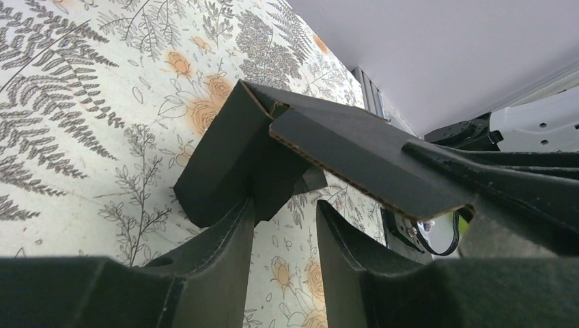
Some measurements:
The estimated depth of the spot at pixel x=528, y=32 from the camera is 22 inches.
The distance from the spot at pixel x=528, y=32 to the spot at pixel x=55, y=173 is 29 inches.
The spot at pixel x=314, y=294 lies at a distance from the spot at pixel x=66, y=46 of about 9 inches.
